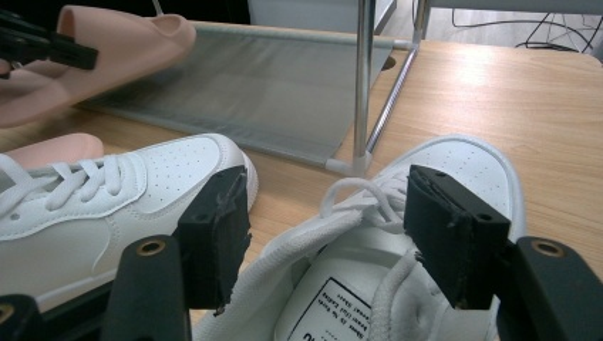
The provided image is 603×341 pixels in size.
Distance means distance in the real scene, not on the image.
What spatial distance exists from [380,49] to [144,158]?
34.9cm

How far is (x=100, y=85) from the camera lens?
352 mm

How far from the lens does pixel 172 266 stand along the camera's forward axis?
6.1 centimetres

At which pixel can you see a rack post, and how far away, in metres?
(364,85), 0.208 metres

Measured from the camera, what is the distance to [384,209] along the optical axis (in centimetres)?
13.4

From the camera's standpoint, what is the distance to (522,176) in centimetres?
25.9

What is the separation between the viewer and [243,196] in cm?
9.2

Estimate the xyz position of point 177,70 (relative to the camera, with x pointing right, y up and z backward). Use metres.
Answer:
(-0.184, 0.148, -0.458)

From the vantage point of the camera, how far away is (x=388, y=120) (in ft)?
1.080

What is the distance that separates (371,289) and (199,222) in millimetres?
99

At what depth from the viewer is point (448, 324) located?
104 mm

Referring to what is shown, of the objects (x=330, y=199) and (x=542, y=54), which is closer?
(x=330, y=199)

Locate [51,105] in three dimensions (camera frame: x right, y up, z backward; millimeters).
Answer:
(-271, 70, -334)

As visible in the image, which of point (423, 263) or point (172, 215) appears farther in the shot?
point (172, 215)

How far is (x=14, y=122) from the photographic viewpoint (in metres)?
0.323

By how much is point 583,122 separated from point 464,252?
0.332 metres

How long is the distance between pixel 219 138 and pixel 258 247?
0.090 metres

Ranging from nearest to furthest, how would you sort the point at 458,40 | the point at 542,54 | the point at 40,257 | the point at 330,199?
the point at 330,199 → the point at 40,257 → the point at 542,54 → the point at 458,40
